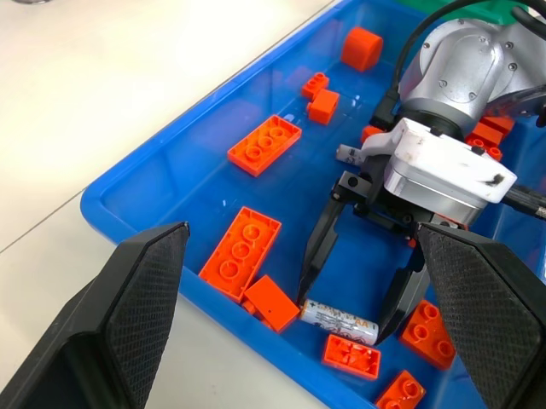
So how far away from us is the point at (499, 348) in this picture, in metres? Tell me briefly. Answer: In camera coordinates, the point at (499, 348) has a depth of 0.066 metres.
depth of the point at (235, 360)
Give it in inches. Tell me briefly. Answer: The estimated depth of the point at (235, 360) from the camera is 7.5 inches.
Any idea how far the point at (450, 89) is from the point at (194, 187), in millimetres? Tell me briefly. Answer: The point at (194, 187) lies at a distance from the point at (450, 89) of about 179 millimetres.
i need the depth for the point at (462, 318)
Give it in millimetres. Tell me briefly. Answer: In this image, the depth of the point at (462, 318) is roughly 80 millimetres.
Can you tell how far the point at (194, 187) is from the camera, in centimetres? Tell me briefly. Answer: The point at (194, 187) has a depth from the camera of 25.1 centimetres.
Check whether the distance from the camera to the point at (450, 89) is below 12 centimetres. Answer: Nope.
